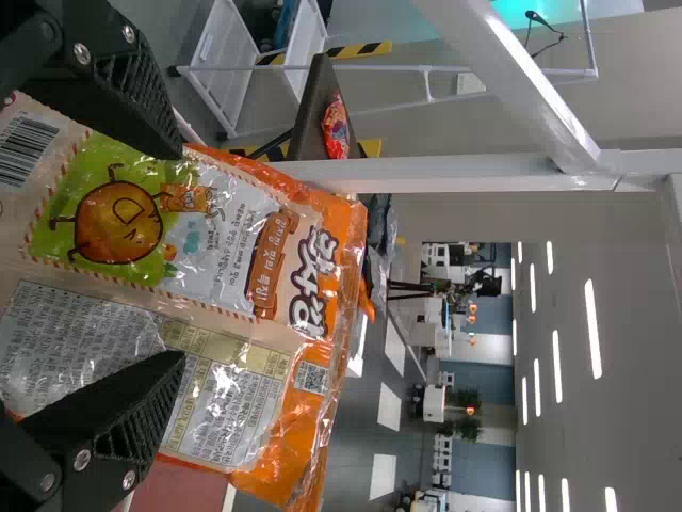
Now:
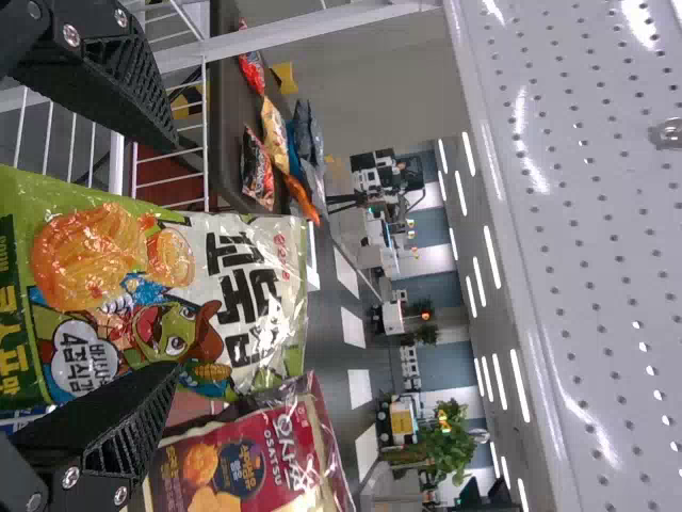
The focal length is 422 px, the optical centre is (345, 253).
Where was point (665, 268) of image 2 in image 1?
out of view
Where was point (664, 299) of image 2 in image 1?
out of view
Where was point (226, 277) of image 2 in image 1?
out of view
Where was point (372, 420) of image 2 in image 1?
out of view
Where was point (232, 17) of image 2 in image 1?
[326, 90]
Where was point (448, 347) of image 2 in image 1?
[488, 448]
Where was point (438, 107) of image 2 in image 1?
[531, 209]
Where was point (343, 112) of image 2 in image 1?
[425, 196]
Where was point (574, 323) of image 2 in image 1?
out of view
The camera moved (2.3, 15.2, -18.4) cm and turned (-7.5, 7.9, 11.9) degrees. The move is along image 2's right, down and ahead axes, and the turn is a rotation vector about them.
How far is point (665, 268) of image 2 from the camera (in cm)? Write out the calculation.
Match in image 1: out of view, so can't triangulate
Estimated depth ≈ 29.8 cm
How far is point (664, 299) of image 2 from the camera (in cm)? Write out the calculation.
Match in image 1: out of view, so can't triangulate
Estimated depth ≈ 29.3 cm
